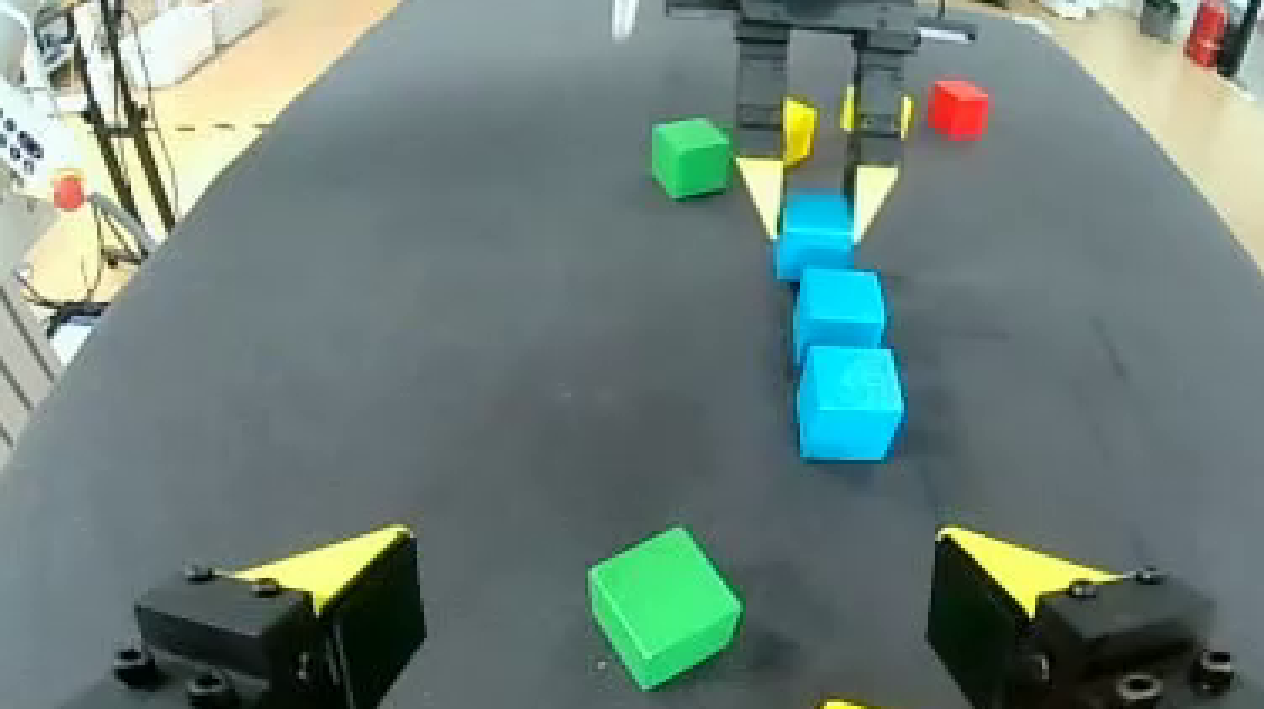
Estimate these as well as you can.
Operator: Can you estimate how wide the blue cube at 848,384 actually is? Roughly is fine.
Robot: 4 centimeters
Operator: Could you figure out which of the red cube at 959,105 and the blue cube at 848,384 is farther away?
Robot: the red cube
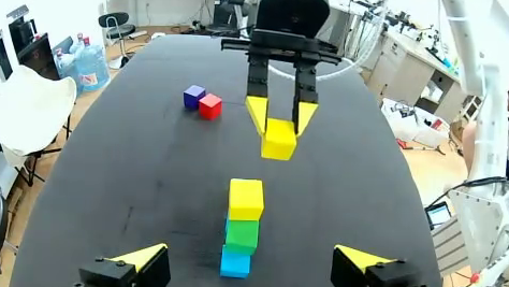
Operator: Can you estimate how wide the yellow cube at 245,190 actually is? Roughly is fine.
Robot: 3 centimeters
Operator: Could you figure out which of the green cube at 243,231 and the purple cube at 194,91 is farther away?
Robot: the purple cube
